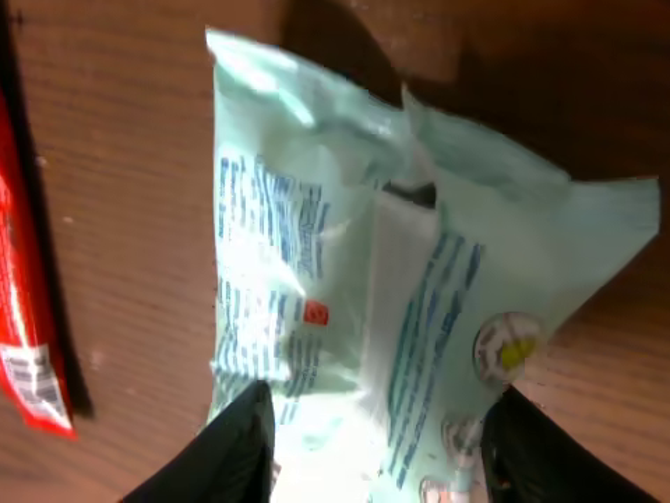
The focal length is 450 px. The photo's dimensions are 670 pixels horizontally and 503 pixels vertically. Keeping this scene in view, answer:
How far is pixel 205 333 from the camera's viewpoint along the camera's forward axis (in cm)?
13.4

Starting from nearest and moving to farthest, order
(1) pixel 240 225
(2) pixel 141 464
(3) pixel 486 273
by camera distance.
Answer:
(3) pixel 486 273 < (1) pixel 240 225 < (2) pixel 141 464

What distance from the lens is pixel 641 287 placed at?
0.091 metres

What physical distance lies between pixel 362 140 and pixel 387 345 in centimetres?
3.8

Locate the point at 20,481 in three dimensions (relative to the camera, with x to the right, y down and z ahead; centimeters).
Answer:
(-12.8, 9.4, 19.2)

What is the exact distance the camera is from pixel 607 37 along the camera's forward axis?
7.9 centimetres

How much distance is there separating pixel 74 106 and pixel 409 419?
11.3 centimetres

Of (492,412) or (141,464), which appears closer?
(492,412)

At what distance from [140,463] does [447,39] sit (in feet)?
0.547

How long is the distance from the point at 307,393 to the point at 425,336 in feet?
0.118

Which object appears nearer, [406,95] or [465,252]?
[465,252]

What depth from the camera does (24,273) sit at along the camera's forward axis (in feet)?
0.447

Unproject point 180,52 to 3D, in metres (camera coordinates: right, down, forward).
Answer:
(-0.036, -0.046, 0.107)

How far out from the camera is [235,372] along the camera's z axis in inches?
4.15

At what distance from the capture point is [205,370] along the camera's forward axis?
0.456 feet

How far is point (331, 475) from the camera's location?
0.344ft

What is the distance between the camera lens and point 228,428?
0.240 ft
